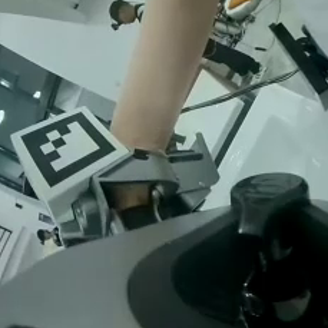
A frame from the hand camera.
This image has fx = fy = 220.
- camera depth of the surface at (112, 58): 4138 mm
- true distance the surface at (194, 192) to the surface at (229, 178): 428 mm
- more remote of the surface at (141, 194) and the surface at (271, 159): the surface at (271, 159)
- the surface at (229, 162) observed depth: 607 mm
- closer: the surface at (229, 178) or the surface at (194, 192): the surface at (194, 192)
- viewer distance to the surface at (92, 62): 4160 mm
